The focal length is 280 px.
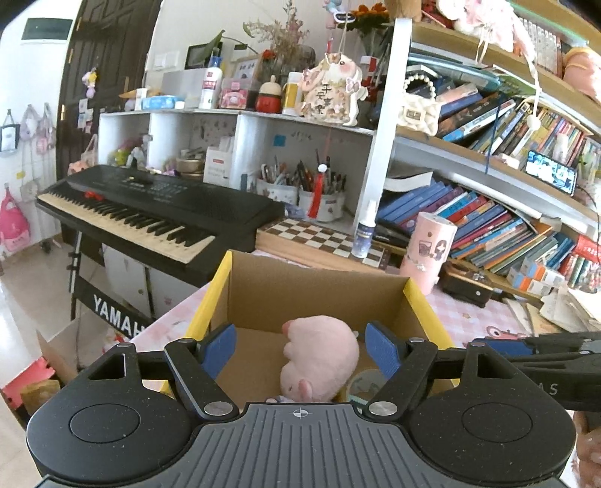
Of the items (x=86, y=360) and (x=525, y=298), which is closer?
(x=525, y=298)

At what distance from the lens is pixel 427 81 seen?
1.676ft

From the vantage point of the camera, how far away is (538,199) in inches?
23.62

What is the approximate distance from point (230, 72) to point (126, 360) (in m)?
1.109

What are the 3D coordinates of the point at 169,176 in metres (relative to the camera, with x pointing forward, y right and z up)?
(0.836, -0.443, 0.276)

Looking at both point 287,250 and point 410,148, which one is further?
point 410,148

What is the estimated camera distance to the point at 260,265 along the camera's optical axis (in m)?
0.334

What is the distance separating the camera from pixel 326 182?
83.8cm

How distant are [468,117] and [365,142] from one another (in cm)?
36.7

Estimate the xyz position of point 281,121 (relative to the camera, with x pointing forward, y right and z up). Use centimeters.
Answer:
(91.1, -7.2, 48.7)

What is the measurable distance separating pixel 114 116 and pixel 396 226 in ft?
4.104

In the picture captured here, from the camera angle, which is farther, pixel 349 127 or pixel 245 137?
pixel 245 137

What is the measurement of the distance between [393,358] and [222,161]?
2.771ft

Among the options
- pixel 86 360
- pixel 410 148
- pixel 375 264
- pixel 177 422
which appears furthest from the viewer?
pixel 86 360

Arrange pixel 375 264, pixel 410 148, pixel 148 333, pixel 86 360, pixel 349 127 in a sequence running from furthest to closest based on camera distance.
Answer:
pixel 86 360
pixel 410 148
pixel 349 127
pixel 375 264
pixel 148 333

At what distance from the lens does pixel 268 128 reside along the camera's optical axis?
0.891 m

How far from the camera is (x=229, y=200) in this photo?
2.336 ft

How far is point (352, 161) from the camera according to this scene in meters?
0.859

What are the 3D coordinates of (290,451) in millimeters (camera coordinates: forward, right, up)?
(45, -2, -37)

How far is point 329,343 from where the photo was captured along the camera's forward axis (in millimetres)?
271

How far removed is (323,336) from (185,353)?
0.203 metres

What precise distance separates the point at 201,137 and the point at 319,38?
61.7 centimetres

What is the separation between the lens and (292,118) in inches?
26.35
